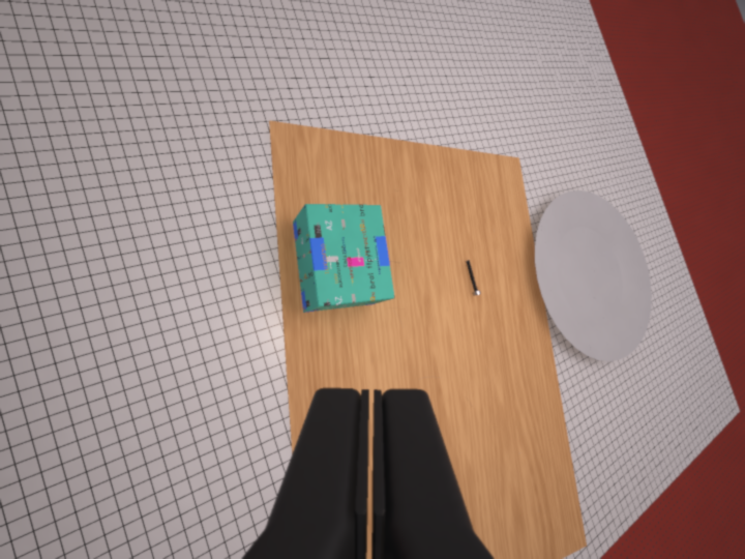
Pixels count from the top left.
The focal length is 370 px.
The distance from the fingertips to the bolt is 38.0 centimetres.
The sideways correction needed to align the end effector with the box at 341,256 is 2.8 centimetres left.
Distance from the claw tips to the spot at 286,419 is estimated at 28.0 centimetres.
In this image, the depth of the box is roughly 32.0 centimetres.
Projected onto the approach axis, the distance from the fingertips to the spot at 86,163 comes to 25.1 centimetres.
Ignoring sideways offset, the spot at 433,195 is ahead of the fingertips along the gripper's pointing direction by 38.9 centimetres.
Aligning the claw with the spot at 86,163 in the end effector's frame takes 23.4 centimetres left and 4.8 centimetres up.
